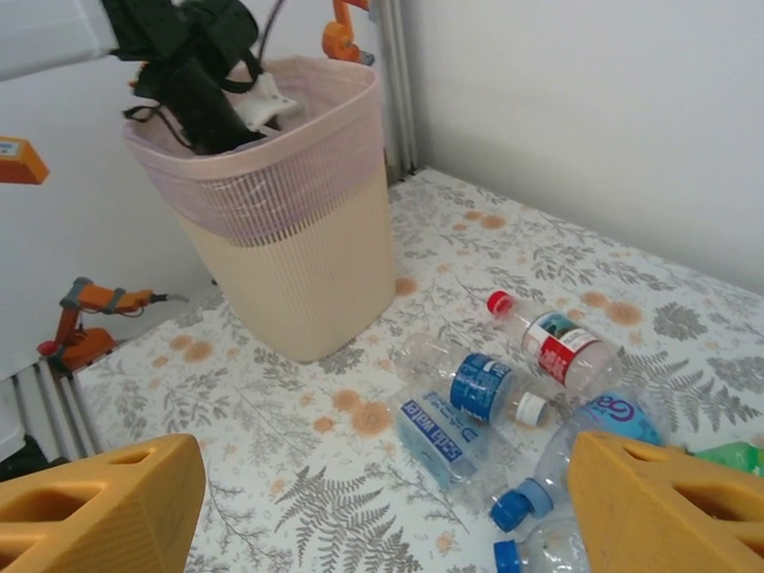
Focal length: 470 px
Ignore everything else; how wide is the blue label seen at (479, 379)?
Around 1.7 inches
What's the z-distance of the blue label seen at (479, 379) from the camera?
Around 18.8 inches
how far away is the green bottle from the camera in this shot
Around 15.3 inches
